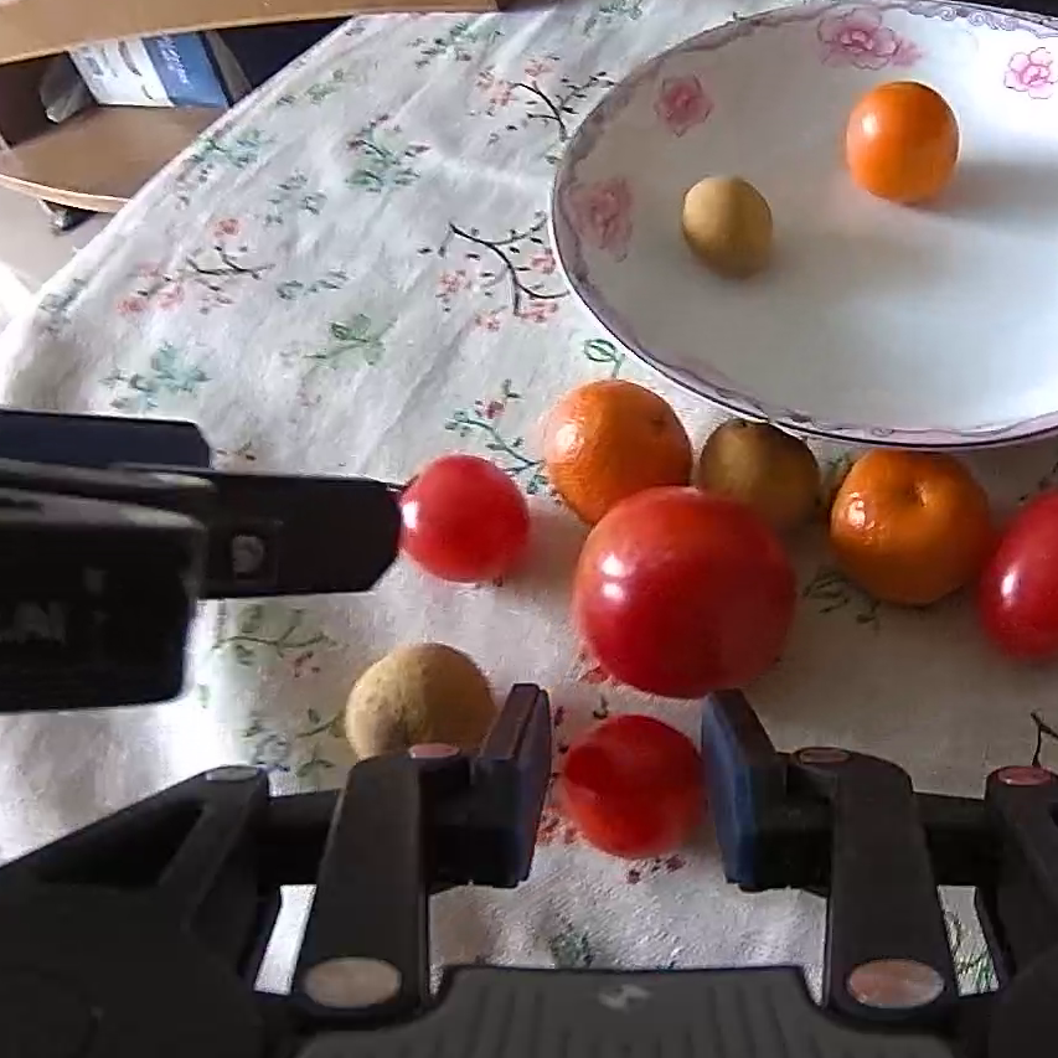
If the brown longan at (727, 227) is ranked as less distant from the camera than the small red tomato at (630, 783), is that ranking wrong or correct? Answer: Wrong
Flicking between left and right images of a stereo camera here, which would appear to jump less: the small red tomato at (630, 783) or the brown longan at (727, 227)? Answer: The brown longan
